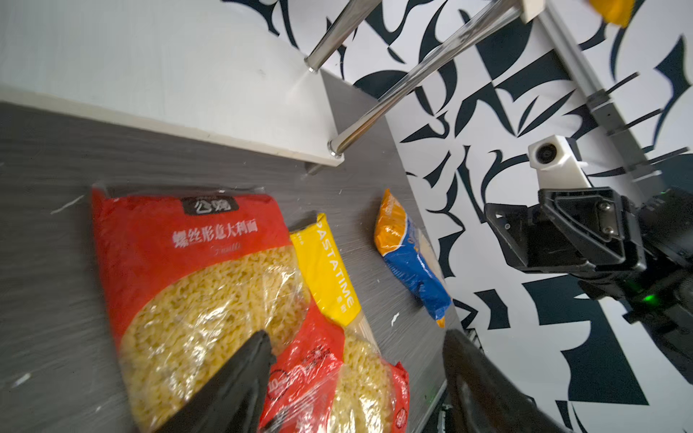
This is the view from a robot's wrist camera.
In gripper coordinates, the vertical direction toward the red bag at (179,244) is down.
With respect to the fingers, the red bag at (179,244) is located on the left.
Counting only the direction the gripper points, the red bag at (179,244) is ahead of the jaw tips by 11 centimetres.
